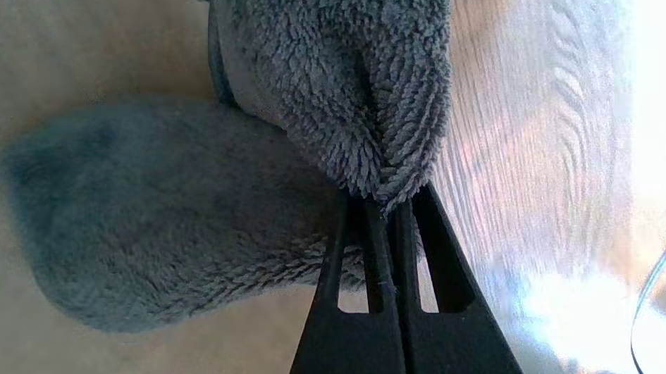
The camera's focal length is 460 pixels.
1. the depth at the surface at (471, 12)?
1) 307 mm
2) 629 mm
1) 307 mm
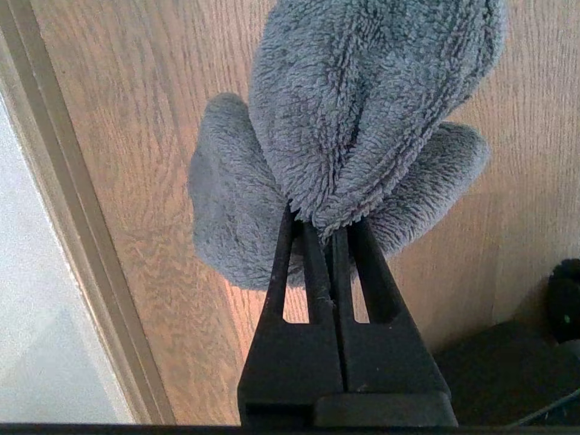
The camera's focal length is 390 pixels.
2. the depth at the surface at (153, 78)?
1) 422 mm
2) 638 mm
1) 422 mm
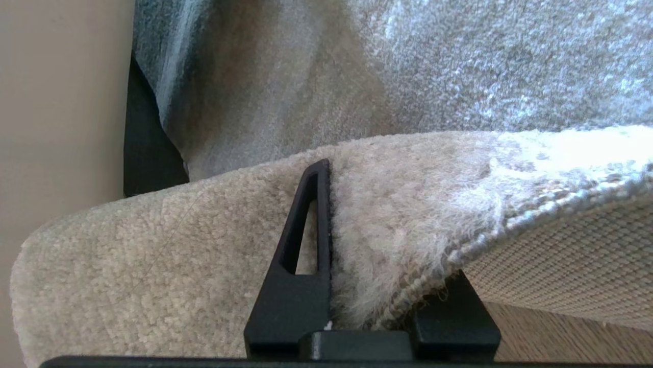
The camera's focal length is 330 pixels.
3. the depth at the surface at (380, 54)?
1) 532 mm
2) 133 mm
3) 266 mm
3) 266 mm
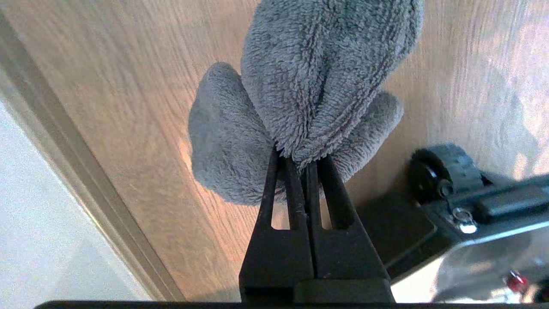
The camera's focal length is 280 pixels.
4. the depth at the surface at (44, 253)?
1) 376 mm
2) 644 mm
1) 376 mm
